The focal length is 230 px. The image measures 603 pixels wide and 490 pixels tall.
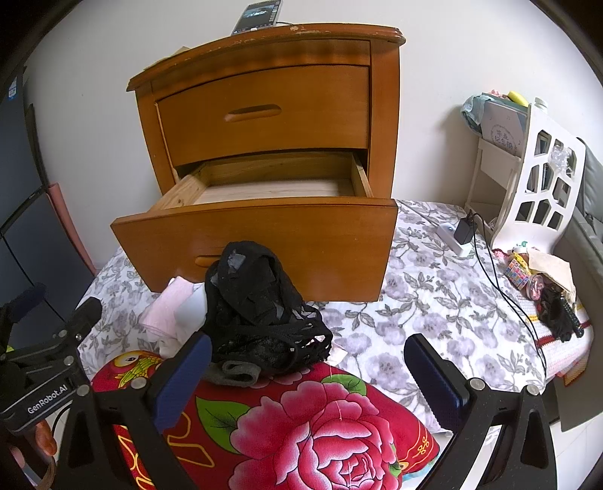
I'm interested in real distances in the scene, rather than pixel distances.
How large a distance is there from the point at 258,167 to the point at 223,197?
107 mm

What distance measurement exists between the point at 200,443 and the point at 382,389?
0.968 ft

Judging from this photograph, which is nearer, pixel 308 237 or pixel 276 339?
pixel 276 339

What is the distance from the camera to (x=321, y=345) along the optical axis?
0.21 m

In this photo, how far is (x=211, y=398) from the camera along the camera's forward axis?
0.494 feet

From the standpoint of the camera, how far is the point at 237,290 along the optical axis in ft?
0.68

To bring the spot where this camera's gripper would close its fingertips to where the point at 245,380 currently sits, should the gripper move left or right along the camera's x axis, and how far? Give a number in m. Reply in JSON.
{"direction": "left", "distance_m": 0.048}

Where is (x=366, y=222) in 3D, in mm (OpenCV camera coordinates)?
(61, -42, 222)

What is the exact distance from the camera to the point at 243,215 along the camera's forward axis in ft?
0.75

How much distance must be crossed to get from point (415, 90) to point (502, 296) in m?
0.64

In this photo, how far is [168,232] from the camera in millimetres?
249

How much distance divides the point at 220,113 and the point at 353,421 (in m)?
0.46

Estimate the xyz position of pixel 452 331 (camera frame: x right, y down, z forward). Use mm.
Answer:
(292, 130, 378)

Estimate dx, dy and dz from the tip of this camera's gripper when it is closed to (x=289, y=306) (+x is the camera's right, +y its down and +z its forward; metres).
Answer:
(-0.017, 0.005, 0.100)

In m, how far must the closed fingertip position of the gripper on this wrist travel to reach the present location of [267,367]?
0.07

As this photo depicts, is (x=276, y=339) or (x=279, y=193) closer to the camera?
(x=276, y=339)

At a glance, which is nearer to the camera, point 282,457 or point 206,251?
point 282,457

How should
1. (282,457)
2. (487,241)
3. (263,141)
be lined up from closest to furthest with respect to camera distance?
(282,457) < (263,141) < (487,241)

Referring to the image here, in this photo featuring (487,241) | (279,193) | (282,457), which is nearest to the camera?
(282,457)

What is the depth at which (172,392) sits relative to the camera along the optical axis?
0.07 m

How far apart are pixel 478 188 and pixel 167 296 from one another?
3.323 feet

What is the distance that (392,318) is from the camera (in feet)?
1.37

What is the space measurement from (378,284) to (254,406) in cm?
20.3

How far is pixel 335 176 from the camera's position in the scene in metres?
0.49

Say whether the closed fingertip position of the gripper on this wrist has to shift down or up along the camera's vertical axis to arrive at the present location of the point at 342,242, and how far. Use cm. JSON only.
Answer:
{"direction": "up", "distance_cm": 6.1}

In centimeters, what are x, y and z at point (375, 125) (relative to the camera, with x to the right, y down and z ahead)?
(11.3, -22.4, 31.0)

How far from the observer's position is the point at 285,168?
486 mm
